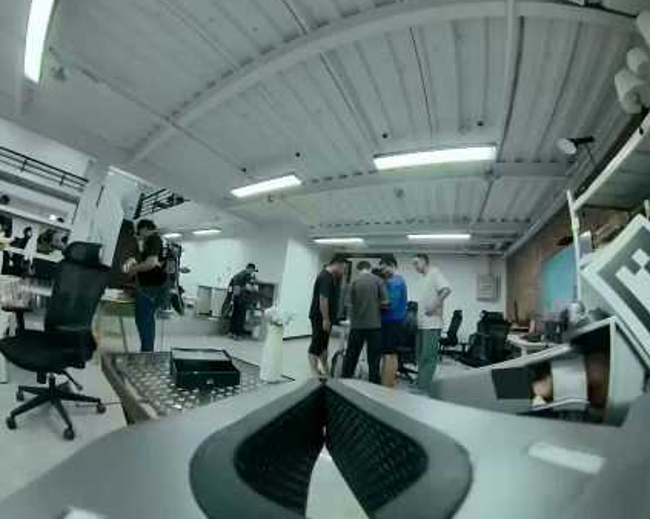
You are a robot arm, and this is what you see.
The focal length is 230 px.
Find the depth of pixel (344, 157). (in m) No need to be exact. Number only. 2.9
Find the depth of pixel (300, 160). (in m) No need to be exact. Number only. 3.1
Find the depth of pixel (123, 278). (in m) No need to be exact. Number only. 4.8
